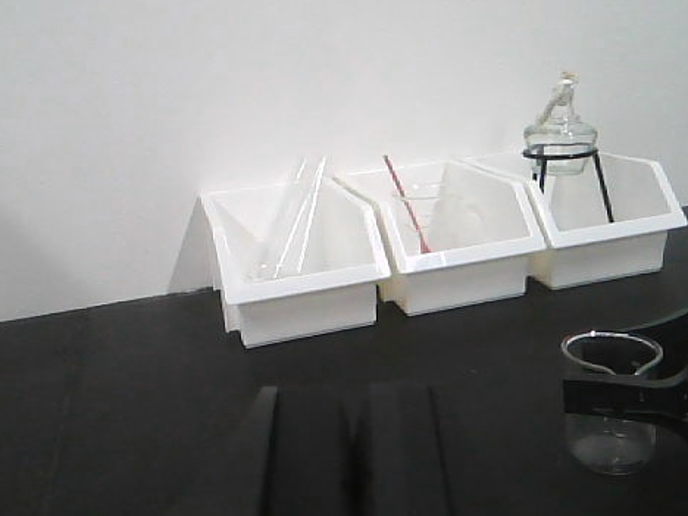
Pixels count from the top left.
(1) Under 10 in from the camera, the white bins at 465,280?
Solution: no
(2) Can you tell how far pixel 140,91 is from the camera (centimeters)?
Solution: About 79.5 cm from the camera.
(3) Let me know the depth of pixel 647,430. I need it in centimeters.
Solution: 44.0 cm from the camera.
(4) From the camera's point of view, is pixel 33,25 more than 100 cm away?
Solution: no
